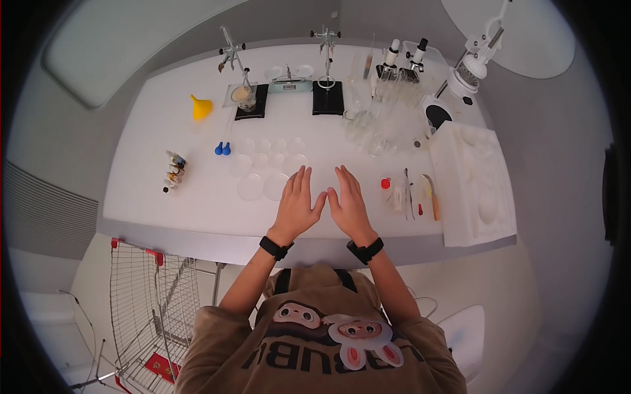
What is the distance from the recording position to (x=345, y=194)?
430 mm

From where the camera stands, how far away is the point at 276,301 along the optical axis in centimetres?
38.1

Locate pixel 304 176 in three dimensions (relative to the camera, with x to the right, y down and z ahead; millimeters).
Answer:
(-15, -43, 462)

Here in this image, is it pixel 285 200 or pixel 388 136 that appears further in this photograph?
pixel 388 136

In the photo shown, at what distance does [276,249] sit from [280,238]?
25mm

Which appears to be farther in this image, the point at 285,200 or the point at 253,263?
the point at 285,200

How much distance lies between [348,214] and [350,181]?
0.08 meters

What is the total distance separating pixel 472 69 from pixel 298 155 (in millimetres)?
708

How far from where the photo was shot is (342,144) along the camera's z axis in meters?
0.71

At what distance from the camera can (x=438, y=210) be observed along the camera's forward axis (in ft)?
2.09

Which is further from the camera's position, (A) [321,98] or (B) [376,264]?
(A) [321,98]

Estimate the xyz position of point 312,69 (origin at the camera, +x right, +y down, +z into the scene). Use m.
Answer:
(0.005, -0.514, 0.706)

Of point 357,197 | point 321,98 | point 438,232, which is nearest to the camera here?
point 357,197

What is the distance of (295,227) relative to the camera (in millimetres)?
414

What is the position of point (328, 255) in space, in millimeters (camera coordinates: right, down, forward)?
(57, 200, 646)

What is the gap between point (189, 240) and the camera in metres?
0.69

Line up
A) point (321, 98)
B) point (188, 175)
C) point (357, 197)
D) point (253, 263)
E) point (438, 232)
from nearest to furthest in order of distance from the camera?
point (253, 263) < point (357, 197) < point (438, 232) < point (188, 175) < point (321, 98)

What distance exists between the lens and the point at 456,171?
1.817 feet

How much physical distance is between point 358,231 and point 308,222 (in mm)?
107

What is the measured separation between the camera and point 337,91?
0.85m

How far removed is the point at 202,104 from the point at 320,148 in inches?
22.88

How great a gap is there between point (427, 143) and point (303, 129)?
517 millimetres

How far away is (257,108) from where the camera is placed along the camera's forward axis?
2.487 feet
